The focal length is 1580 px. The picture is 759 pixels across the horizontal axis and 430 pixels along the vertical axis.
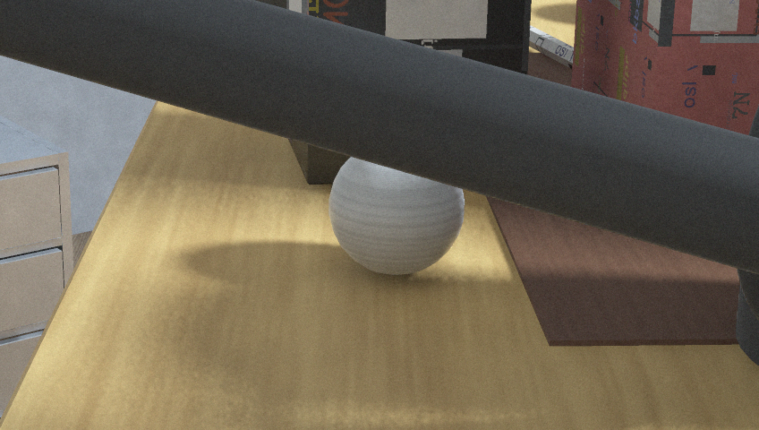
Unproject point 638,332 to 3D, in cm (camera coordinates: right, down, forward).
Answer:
(7.0, 3.2, 42.5)

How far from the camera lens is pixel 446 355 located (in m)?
0.413

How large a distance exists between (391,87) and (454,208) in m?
0.189

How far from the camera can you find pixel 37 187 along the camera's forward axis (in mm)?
1879

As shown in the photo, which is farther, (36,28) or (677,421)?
(677,421)

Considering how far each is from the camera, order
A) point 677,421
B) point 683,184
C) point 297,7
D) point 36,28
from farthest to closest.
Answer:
point 297,7
point 677,421
point 36,28
point 683,184

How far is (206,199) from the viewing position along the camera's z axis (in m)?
0.528

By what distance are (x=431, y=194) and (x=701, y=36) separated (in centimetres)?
11.2

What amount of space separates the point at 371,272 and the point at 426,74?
0.679 ft

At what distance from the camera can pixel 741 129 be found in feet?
1.668

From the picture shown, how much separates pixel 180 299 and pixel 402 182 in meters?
0.071

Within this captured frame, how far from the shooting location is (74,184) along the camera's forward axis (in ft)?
10.323

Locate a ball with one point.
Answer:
[393, 217]

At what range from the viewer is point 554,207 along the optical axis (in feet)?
0.870

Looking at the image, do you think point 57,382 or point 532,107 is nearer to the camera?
point 532,107

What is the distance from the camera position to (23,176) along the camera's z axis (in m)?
1.864

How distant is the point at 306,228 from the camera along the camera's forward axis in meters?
0.503

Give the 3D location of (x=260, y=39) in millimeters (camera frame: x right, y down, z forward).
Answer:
(-20, -30, 269)
